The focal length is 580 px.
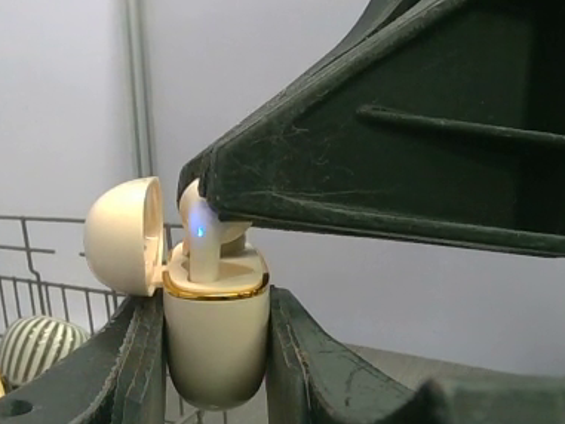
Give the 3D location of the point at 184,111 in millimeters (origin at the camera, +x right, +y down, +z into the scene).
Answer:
(-165, -167, 970)

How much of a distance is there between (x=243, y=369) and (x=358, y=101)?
59 millimetres

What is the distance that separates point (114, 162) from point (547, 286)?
0.684 metres

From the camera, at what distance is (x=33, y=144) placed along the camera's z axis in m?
0.836

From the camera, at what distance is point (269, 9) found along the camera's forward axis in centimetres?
86.7

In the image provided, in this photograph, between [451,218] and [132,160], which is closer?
[451,218]

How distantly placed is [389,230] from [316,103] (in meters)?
0.029

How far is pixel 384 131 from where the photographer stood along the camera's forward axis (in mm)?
121

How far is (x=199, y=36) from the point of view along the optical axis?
36.65 inches

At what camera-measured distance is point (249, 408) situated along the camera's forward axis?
0.676 metres

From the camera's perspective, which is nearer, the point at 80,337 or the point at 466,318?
the point at 80,337

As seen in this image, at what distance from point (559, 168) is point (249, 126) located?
0.225 ft

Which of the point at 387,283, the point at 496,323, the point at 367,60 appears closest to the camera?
the point at 367,60

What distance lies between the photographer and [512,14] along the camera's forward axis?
0.434 feet

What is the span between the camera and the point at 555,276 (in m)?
0.752

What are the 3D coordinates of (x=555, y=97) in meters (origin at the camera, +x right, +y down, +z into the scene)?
(0.059, -0.025, 0.132)

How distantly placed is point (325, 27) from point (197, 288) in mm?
774

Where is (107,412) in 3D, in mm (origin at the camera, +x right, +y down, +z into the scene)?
(-21, 25, 69)

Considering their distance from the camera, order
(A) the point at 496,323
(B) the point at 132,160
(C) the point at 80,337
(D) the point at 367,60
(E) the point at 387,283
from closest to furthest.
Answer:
1. (D) the point at 367,60
2. (C) the point at 80,337
3. (A) the point at 496,323
4. (E) the point at 387,283
5. (B) the point at 132,160

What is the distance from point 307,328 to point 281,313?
0.033ft

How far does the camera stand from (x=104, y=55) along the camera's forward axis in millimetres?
947

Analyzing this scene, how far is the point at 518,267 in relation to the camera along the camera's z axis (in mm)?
769

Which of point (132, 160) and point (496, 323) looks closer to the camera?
point (496, 323)
